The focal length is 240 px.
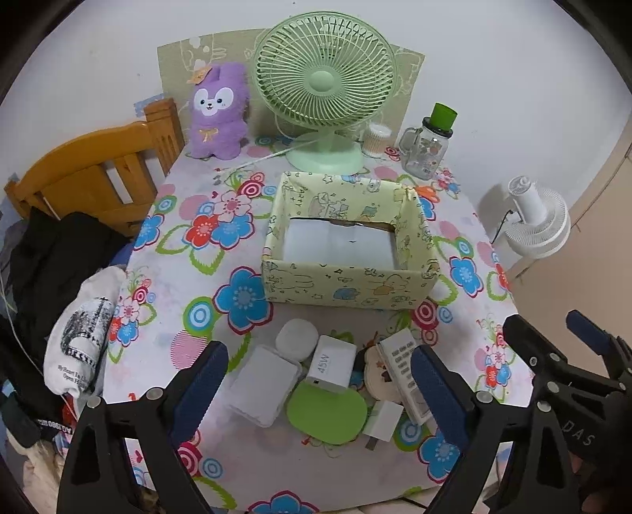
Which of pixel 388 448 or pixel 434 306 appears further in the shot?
pixel 434 306

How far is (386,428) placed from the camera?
0.220 m

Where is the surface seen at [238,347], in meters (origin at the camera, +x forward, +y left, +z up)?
(0.281, 0.099, -0.089)

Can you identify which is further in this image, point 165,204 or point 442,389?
point 165,204

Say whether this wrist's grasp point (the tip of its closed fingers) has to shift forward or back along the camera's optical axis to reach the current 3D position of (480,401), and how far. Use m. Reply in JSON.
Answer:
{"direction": "back", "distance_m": 0.068}

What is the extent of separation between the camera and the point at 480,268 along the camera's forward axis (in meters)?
0.393

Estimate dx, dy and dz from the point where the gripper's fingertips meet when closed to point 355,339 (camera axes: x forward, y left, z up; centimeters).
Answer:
(17.4, -4.9, -4.8)

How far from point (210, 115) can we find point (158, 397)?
50.3 centimetres

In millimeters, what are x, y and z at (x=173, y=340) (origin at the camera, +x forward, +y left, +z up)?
(272, 191, -85)

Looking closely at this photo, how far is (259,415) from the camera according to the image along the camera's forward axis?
0.219 m

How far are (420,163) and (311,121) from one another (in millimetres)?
273

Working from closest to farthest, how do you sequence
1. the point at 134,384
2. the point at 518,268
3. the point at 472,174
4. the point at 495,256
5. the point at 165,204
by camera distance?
the point at 134,384 → the point at 165,204 → the point at 495,256 → the point at 472,174 → the point at 518,268

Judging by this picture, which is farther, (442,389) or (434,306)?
(434,306)

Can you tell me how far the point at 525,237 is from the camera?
1.879ft

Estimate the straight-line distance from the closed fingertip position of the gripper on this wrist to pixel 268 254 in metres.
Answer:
0.132

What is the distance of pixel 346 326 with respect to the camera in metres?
0.312

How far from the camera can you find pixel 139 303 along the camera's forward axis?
28.8 cm

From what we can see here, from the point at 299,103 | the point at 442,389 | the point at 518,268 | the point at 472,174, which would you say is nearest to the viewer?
the point at 442,389

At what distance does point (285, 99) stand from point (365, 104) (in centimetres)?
12.1

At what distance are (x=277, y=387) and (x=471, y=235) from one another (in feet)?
1.520

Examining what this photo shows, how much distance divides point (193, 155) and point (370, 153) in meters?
0.414

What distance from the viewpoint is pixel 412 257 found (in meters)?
0.307

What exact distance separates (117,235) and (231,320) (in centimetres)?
74.5

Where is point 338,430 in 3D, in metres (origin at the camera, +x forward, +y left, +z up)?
(0.238, -0.023, -0.178)

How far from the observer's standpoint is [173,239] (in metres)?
0.348

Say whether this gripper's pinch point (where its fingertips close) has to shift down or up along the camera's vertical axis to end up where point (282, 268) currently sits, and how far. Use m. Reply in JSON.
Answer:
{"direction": "up", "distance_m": 0.042}

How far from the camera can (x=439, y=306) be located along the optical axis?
0.341m
